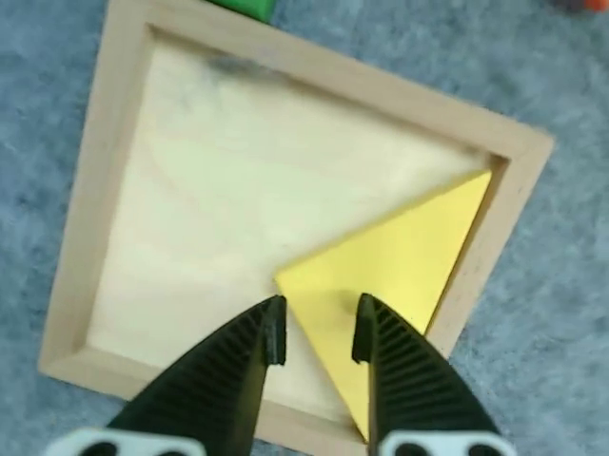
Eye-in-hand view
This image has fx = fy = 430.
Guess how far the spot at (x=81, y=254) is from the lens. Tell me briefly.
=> From the viewpoint of this photo, the spot at (x=81, y=254) is 129 millimetres away.
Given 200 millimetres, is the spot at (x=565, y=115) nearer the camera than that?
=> yes
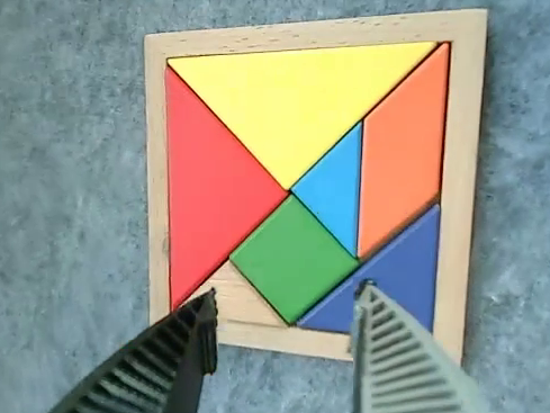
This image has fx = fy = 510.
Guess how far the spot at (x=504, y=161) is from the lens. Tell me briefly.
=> From the viewpoint of this photo, the spot at (x=504, y=161) is 176 millimetres away.
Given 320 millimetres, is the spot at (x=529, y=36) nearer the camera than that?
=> yes
